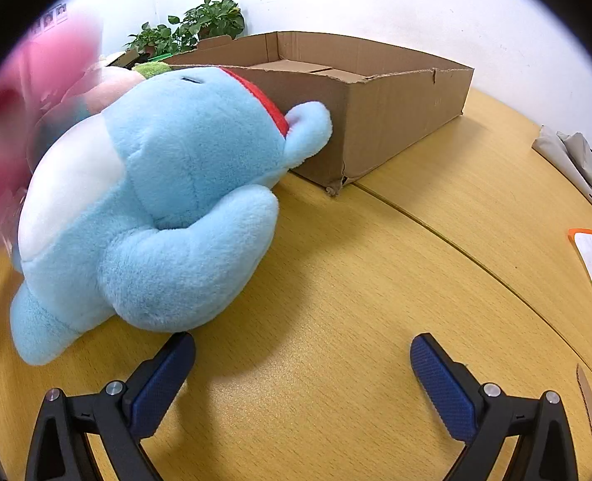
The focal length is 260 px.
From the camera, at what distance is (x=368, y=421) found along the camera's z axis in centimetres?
8.5

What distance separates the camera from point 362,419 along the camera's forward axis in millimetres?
86

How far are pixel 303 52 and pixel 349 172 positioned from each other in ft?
1.652

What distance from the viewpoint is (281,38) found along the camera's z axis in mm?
474

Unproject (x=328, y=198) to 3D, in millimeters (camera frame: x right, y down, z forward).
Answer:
(23, -29, 175)

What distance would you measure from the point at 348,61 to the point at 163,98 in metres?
0.495

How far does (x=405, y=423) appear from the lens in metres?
0.083

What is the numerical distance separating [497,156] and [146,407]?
0.392 m

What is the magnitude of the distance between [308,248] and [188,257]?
0.081 metres

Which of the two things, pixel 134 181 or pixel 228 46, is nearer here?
pixel 134 181

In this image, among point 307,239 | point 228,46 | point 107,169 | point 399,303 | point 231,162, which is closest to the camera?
point 107,169

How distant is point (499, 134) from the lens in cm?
29.8

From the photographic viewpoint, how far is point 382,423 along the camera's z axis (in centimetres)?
8.4

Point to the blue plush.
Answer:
[162,204]

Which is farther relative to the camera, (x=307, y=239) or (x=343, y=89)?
(x=307, y=239)

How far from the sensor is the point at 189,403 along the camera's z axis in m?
0.092

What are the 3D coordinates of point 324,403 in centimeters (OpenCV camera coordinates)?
(1.2, 6.9, 9.3)

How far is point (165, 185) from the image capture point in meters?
0.088
